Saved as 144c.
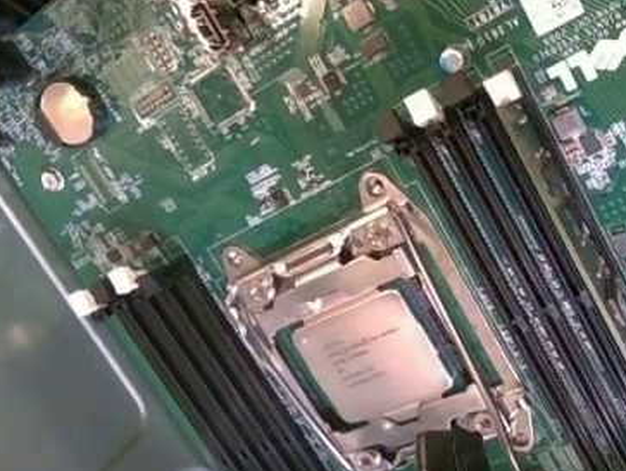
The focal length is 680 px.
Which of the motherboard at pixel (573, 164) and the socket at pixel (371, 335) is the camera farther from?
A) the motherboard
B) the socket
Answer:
B
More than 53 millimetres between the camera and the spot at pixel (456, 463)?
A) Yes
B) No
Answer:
A
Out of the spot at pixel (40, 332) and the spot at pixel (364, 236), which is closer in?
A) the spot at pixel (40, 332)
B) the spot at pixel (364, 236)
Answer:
B
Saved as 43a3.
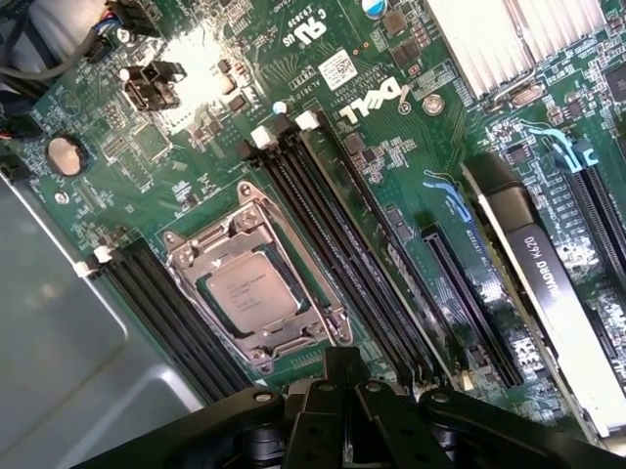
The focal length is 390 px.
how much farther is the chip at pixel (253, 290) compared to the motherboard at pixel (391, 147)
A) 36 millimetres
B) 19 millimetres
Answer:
A
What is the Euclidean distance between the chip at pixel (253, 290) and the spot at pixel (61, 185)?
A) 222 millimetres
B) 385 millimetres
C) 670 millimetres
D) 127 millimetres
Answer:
D
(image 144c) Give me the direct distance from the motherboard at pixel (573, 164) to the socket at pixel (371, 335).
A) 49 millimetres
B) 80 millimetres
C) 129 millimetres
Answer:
B
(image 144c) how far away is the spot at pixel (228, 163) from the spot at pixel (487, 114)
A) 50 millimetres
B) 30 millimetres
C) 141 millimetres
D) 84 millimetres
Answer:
D
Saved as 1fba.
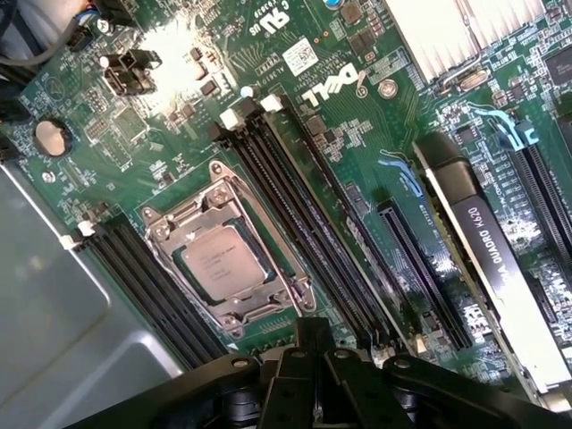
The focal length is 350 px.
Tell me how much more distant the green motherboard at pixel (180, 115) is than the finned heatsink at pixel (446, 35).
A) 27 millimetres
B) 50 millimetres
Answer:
B
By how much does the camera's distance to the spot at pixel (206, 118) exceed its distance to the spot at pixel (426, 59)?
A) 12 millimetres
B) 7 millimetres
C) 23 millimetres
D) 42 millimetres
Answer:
D
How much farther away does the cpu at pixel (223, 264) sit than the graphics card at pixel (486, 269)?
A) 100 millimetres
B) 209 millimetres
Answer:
A
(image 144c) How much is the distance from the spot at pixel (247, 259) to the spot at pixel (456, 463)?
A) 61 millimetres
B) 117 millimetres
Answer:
B
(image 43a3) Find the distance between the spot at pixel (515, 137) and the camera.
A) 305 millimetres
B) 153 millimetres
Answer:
B
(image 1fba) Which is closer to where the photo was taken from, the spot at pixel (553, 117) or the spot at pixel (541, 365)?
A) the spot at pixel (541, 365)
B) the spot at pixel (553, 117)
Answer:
A
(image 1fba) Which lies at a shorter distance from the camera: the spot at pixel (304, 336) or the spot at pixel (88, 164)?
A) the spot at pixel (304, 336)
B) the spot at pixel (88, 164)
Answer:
A
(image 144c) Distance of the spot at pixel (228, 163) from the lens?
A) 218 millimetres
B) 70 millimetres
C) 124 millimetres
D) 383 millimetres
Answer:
A
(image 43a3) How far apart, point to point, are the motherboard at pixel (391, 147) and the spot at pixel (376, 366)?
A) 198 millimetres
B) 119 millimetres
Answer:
B
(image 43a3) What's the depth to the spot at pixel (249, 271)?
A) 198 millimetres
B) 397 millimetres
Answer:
A
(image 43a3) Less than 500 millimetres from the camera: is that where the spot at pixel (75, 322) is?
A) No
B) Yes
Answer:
B
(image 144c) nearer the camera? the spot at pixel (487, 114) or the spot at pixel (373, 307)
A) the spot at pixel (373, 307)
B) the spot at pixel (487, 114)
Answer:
B
